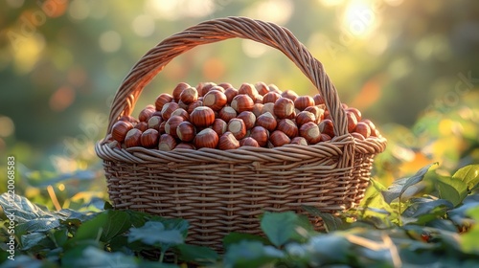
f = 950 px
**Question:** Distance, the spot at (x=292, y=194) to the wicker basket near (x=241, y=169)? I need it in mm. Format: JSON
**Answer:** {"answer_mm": 57}

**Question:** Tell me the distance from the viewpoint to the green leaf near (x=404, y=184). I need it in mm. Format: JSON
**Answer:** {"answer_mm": 948}

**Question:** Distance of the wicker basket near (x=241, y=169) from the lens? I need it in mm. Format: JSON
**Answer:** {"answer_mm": 899}

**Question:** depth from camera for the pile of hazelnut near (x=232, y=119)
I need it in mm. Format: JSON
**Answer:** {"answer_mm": 940}

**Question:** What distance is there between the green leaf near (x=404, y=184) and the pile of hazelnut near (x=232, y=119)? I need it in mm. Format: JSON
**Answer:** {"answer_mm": 185}

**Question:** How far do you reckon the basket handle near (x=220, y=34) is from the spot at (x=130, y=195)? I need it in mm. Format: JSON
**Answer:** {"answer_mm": 191}

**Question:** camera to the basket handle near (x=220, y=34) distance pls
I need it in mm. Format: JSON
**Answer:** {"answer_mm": 985}

